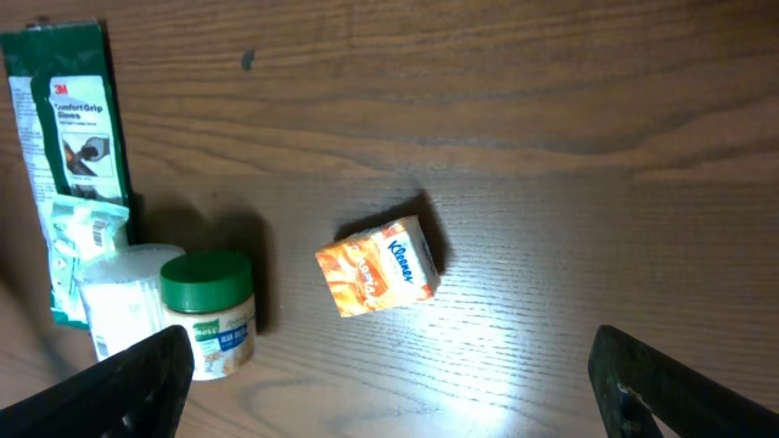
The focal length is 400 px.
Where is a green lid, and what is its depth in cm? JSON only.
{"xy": [207, 278], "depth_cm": 28.3}
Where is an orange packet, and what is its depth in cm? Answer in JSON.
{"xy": [377, 267], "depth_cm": 25.4}
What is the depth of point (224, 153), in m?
0.31
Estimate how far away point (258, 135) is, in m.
0.30
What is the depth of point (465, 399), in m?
0.29
